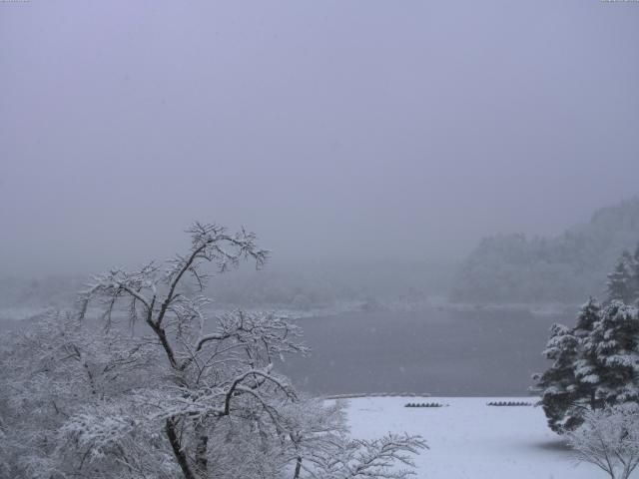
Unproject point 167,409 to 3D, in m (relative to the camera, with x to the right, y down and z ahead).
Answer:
(-1.34, 1.49, 4.62)

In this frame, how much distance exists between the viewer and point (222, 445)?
584cm

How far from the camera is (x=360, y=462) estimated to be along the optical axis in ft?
18.8

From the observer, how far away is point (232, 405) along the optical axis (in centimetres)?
526

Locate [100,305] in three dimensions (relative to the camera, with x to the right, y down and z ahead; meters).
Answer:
(-2.52, 0.76, 6.07)

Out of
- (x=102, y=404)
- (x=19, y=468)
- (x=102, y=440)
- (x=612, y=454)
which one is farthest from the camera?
(x=612, y=454)

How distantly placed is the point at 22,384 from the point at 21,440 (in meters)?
1.34

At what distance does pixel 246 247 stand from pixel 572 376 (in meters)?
19.2

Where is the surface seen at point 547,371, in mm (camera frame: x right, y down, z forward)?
(9172, 5319, 21188)

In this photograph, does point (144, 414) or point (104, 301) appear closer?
point (144, 414)

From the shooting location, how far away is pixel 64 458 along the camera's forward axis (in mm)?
6422

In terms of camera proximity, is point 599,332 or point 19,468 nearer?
point 19,468

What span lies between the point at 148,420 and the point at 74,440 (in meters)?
0.74

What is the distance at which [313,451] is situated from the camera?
591cm

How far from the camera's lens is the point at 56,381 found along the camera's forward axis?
8656 mm

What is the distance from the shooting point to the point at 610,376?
19.3 metres

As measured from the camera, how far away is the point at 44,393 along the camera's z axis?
9906 millimetres

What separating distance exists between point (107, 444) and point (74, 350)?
19.3 feet

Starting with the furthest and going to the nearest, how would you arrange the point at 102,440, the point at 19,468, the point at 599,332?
the point at 599,332, the point at 19,468, the point at 102,440

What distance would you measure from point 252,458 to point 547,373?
730 inches

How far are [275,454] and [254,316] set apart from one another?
154 centimetres

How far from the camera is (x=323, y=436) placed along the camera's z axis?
646 cm
